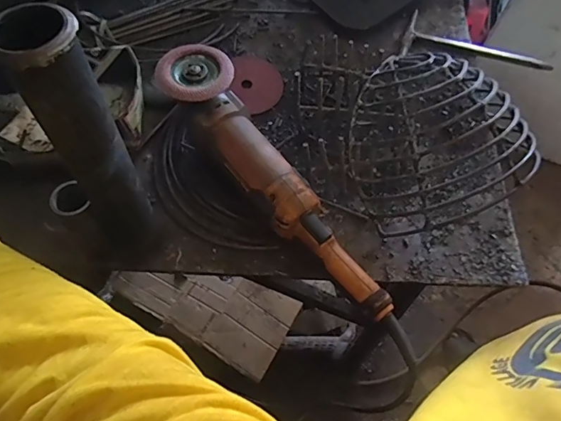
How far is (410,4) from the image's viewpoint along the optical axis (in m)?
0.711

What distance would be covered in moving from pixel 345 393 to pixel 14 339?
1127mm

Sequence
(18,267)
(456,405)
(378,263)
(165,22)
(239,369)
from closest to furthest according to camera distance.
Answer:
(456,405) < (18,267) < (378,263) < (165,22) < (239,369)

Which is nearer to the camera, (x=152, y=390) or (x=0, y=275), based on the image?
(x=152, y=390)

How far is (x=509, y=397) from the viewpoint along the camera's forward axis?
0.298m

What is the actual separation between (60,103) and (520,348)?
0.412 metres

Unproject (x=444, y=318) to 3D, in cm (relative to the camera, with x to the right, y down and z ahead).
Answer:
(49.4, 32.6, 134.9)

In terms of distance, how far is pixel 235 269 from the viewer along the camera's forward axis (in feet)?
1.682

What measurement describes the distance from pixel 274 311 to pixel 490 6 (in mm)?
1292

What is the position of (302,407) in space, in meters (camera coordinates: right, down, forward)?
(0.059, 0.531, 1.210)

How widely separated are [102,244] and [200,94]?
0.663 ft

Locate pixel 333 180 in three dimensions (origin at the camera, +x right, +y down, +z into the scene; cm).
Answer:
(6.7, -3.8, 55.9)

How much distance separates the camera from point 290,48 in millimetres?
687

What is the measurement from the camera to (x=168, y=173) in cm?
56.9

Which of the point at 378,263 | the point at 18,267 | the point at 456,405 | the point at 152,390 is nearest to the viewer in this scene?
the point at 152,390

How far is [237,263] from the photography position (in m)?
0.515

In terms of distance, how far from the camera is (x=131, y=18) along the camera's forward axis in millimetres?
679

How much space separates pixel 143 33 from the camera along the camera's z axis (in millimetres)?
669

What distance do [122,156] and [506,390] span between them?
0.344m

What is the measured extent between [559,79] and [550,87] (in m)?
0.037

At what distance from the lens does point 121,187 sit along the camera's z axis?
0.392 metres

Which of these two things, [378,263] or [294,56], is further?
[294,56]

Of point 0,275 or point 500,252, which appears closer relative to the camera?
point 0,275
